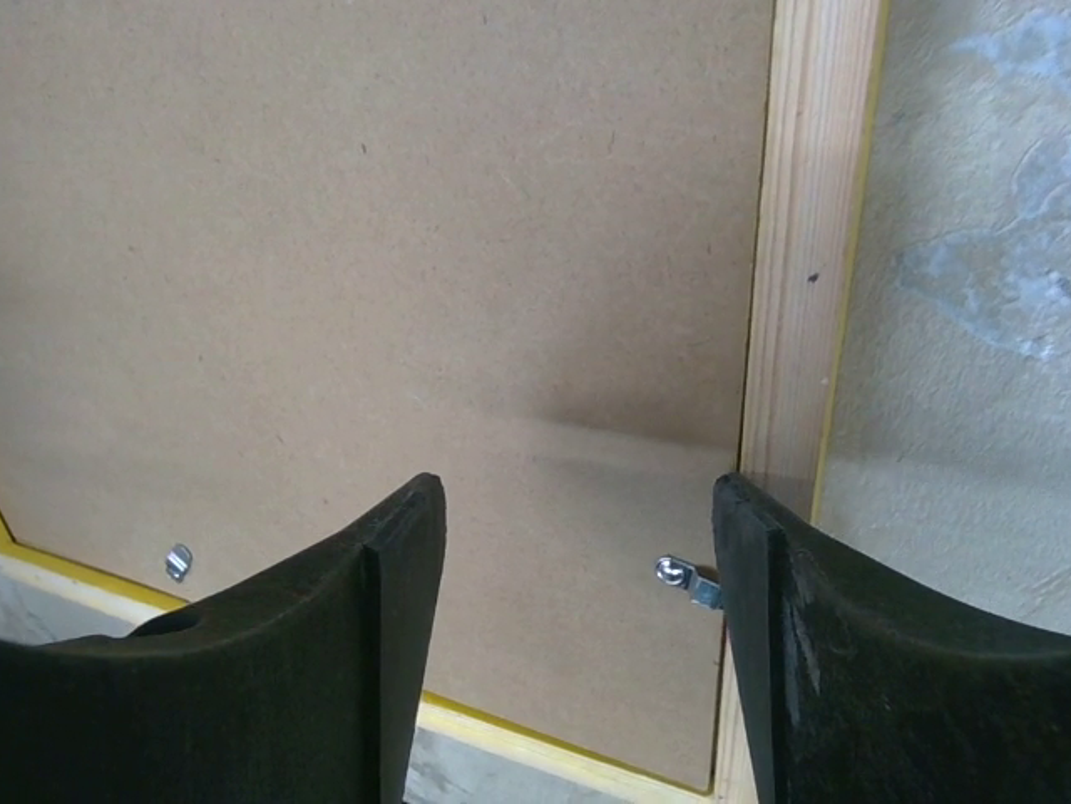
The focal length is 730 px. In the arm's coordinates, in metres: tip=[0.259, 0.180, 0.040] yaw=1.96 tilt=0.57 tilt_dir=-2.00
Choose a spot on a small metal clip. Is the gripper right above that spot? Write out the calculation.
Small metal clip: at (675, 570)
Where the gripper would land: (611, 448)
Error right in the picture ≈ 0.017 m
Error up in the picture ≈ -0.029 m
Picture right, in the arm's axes = (cos(yaw), sin(yaw)) = (cos(1.96), sin(1.96)) = (-0.379, 0.925)
Picture up, in the arm's axes = (-sin(yaw), cos(yaw)) = (-0.925, -0.379)
Move = error right × picture right + error up × picture up = 0.017 × (-0.379, 0.925) + (-0.029) × (-0.925, -0.379) = (0.020, 0.027) m
New position = tip + move = (0.259, 0.180) + (0.020, 0.027) = (0.279, 0.207) m
Length of the move = √(0.020² + 0.027²) = 0.034 m
Lined up (within 0.02 m)? 0.034 ≥ 0.02, so no
